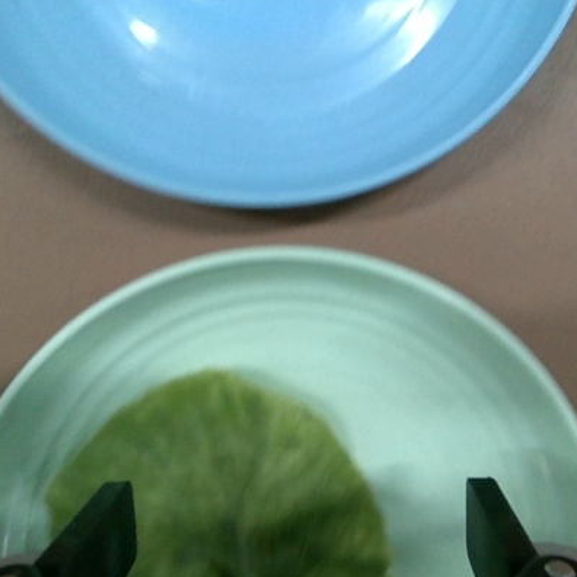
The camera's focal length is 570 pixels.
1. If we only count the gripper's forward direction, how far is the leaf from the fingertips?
0.6 centimetres
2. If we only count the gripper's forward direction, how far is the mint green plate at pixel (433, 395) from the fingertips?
1.7 centimetres
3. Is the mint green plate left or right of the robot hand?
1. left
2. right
2
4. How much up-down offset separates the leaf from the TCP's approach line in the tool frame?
1.8 centimetres down
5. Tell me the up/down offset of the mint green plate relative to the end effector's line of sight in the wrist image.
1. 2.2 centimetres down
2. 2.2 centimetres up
2
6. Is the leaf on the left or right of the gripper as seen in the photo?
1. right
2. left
2
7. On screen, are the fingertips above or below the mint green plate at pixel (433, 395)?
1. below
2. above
1
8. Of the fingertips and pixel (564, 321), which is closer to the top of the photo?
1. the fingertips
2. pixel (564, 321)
2
